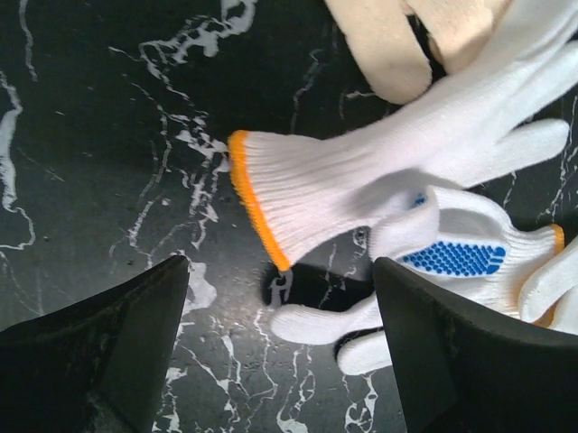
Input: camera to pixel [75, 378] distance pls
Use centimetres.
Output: Approximately 7.1 centimetres
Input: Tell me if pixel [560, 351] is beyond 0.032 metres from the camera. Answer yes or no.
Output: Yes
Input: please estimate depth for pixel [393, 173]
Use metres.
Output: Approximately 0.186 metres
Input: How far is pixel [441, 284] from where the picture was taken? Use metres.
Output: Approximately 0.228 metres
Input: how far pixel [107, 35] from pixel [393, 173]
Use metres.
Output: Approximately 0.152 metres
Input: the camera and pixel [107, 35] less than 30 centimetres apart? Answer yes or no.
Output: Yes
